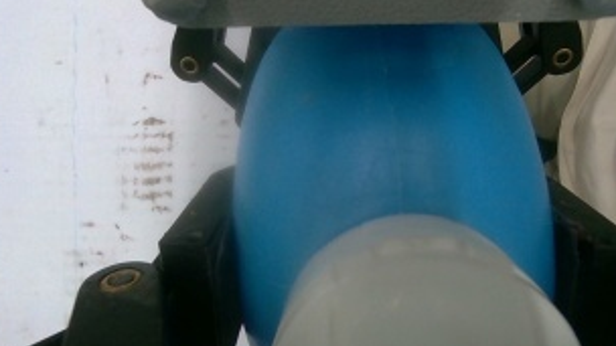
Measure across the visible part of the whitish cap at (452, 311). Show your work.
Actual span ≈ 3.5 cm
Opposite edges: (286, 311), (556, 311)
Span in pixels = 556 - 286 = 270 px
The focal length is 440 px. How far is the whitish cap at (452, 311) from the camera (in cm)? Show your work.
Distance from the camera = focal length · actual span / span in pixels = 440 · 3.5 / 270 = 5.7 cm
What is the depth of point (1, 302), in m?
0.35
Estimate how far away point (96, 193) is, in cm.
34.4
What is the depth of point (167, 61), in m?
0.34
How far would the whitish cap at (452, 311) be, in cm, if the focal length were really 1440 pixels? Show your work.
Distance from the camera = focal length · actual span / span in pixels = 1440 · 3.5 / 270 = 18.7 cm
